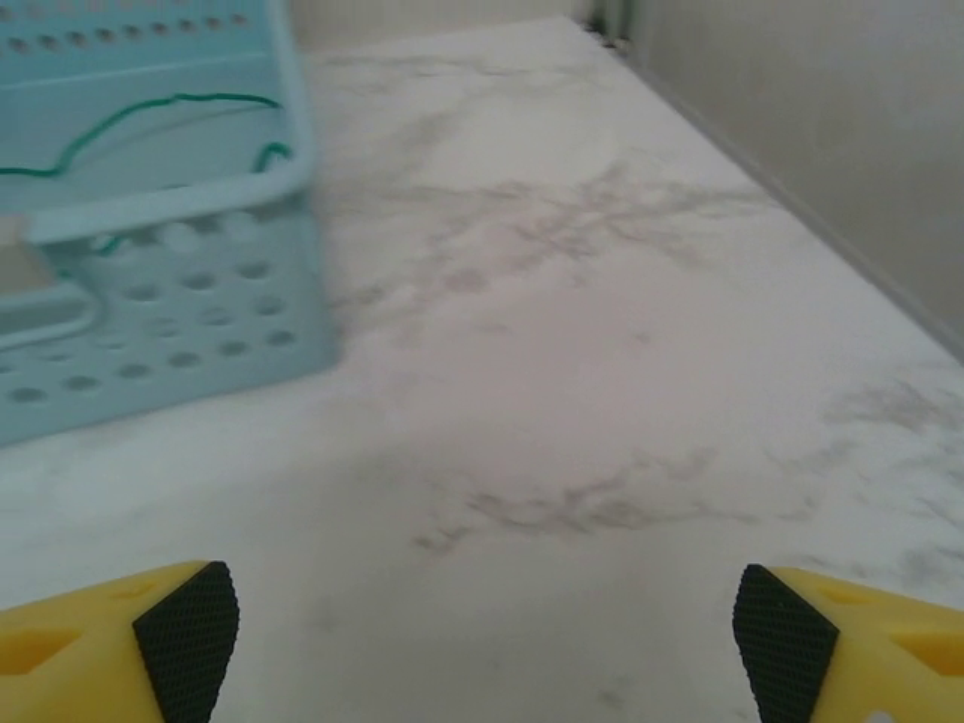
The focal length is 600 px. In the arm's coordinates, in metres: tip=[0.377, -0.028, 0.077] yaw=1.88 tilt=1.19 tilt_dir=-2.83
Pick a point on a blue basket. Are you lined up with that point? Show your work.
Blue basket: pixel (183, 252)
Where the gripper would land if it went straight down: (488, 698)
Gap right in the image ~ -0.074 m
Gap up in the image ~ 0.081 m
Image right, in the arm's axes = (cos(yaw), sin(yaw)) = (cos(1.88), sin(1.88)) = (-0.304, 0.953)
Image up, in the arm's axes = (-sin(yaw), cos(yaw)) = (-0.953, -0.304)
Move = gap right * image right + gap up * image up = -0.074 * (-0.304, 0.953) + 0.081 * (-0.953, -0.304) = (-0.055, -0.095) m
New position = tip + move = (0.377, -0.028) + (-0.055, -0.095) = (0.322, -0.123) m
Length of the move = sqrt((-0.055)**2 + (-0.095)**2) = 0.110 m
Lined up (within 0.02 m)? 0.110 >= 0.02, so no
